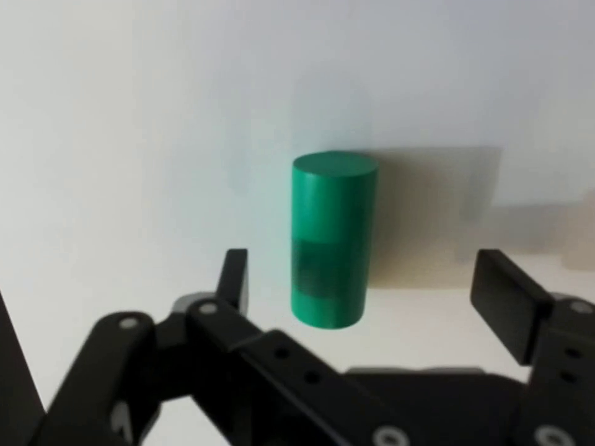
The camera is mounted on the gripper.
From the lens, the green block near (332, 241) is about 15 cm away.
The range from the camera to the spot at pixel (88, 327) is 21 cm.
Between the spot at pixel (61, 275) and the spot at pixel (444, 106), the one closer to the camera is the spot at pixel (444, 106).
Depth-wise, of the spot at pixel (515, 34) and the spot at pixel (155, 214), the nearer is the spot at pixel (515, 34).
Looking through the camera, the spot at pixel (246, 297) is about 15 cm away.
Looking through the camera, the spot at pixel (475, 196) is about 17 cm away.
